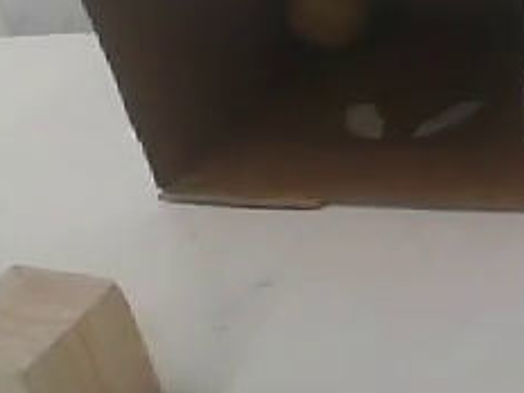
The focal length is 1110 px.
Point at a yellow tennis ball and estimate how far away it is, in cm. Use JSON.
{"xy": [330, 3], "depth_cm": 72.6}
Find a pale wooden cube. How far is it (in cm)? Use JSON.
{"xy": [39, 376], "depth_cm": 42.7}
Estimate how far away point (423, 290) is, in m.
0.509
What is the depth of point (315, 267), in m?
0.545
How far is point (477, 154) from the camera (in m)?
0.592
